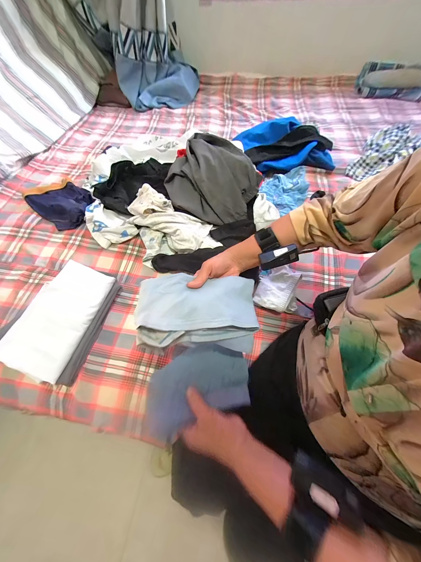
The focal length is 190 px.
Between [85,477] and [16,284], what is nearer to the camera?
[16,284]

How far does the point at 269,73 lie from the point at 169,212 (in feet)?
4.49

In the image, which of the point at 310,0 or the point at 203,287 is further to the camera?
the point at 310,0

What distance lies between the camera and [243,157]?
1.837 feet

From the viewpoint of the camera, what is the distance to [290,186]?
66.7 cm

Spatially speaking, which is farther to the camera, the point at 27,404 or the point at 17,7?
the point at 17,7

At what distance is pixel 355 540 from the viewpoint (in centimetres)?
20.1

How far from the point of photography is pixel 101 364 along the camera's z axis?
460 mm

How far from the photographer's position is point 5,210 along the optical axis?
689 mm

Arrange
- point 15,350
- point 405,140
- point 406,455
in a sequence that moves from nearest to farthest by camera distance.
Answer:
point 406,455 → point 15,350 → point 405,140

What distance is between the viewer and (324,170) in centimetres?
73.9

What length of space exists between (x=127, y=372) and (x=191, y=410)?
0.716ft

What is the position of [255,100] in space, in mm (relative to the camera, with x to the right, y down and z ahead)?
(249, -1004, 1075)

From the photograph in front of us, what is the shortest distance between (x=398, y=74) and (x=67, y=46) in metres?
1.66

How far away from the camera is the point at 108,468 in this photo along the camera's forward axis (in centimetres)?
78.7

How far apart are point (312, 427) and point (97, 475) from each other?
3.017 ft

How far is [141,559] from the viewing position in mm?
666

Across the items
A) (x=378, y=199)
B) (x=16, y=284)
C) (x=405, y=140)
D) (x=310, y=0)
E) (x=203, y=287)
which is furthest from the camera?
(x=310, y=0)

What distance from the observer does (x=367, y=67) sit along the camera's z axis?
100.5 cm

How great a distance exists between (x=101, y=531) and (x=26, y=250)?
3.206 ft

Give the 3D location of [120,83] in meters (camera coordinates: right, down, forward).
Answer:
(-0.486, -1.061, 1.041)

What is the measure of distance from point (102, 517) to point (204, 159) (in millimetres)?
1260

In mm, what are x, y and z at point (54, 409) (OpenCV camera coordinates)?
(-354, 290, 438)
